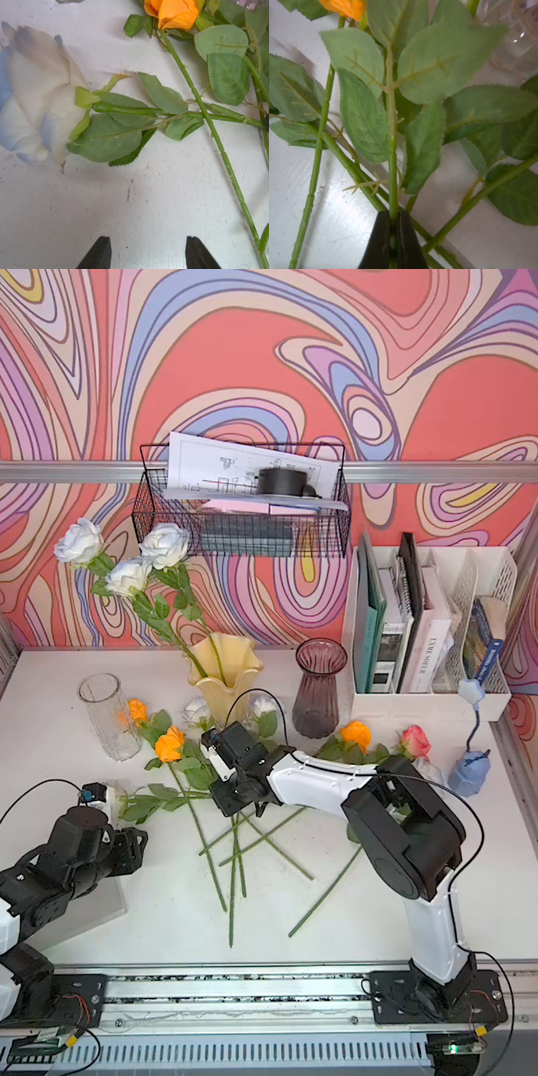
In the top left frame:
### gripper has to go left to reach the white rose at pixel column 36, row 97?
Yes.

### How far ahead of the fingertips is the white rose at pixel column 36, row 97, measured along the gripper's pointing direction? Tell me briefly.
The white rose at pixel column 36, row 97: 27 millimeters.

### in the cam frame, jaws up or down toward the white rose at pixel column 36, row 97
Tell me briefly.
Head up to aim at the white rose at pixel column 36, row 97.

